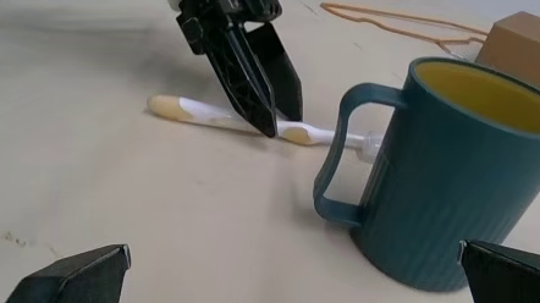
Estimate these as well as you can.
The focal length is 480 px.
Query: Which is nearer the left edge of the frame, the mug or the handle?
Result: the handle
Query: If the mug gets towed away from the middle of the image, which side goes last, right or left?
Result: left
